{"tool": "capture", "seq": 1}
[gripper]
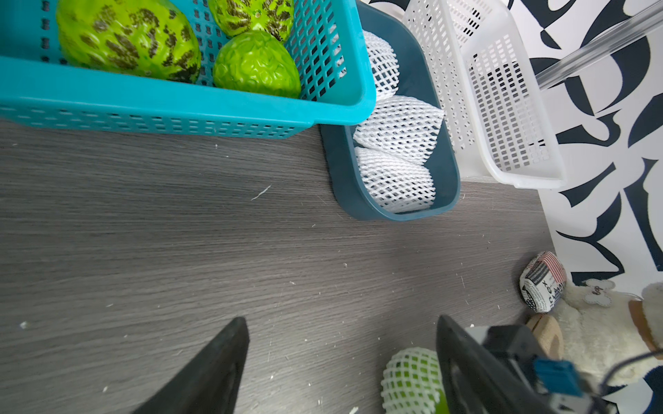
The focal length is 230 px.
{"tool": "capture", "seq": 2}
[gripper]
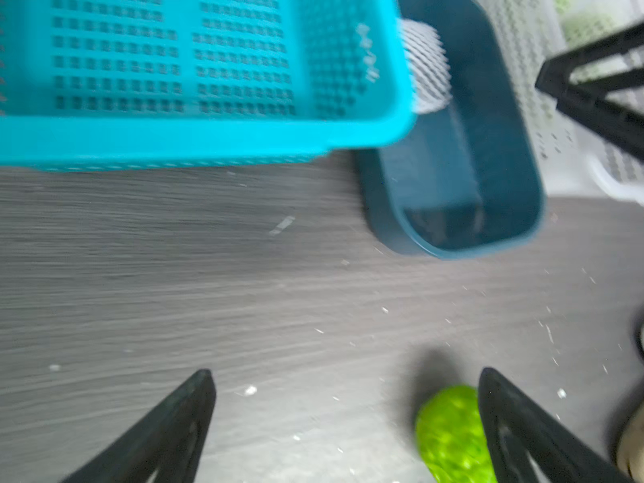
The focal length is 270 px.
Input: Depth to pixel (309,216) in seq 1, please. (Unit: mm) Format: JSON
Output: {"value_mm": 244}
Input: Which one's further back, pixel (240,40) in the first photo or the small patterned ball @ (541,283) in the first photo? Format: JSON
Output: {"value": "small patterned ball @ (541,283) in the first photo"}
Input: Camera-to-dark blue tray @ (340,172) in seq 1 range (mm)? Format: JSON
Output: {"value_mm": 234}
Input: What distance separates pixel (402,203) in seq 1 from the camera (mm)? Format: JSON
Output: {"value_mm": 263}
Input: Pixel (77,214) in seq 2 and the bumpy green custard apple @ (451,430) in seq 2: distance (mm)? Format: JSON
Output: {"value_mm": 289}
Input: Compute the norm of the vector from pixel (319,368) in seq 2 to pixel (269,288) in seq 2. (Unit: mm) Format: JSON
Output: {"value_mm": 70}
